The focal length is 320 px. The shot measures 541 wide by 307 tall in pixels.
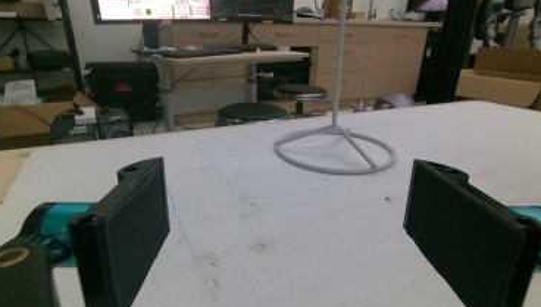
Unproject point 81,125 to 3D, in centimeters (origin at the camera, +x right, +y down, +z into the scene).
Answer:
(-87.1, -12.9, 142.8)

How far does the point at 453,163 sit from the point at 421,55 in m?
3.020

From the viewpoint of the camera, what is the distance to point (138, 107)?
2.606 m

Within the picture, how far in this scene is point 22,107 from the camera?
2.068 metres

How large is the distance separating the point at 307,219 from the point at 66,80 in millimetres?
3020

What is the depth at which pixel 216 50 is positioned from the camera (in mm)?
1641

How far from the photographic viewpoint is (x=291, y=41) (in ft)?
8.014

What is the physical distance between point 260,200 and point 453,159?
0.797 feet

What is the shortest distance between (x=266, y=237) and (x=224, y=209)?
50mm

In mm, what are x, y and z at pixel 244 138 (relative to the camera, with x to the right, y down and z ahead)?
(-35, -19, 422)

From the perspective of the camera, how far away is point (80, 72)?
2.499m

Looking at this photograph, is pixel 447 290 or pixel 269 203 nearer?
pixel 447 290

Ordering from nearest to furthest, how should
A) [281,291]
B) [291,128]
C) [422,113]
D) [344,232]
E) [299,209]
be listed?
[281,291] → [344,232] → [299,209] → [291,128] → [422,113]

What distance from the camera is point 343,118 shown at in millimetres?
527

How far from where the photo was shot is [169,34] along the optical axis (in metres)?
2.185

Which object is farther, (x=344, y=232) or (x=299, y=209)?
(x=299, y=209)

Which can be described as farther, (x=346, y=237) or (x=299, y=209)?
(x=299, y=209)

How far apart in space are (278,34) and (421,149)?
217.4 centimetres

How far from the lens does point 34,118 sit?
2093 millimetres

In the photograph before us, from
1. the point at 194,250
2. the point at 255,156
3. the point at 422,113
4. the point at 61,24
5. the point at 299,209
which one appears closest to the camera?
the point at 194,250

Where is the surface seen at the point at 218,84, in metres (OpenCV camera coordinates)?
(-0.429, -0.562, 2.599)

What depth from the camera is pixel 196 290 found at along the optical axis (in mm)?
177

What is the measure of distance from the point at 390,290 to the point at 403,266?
0.025 meters
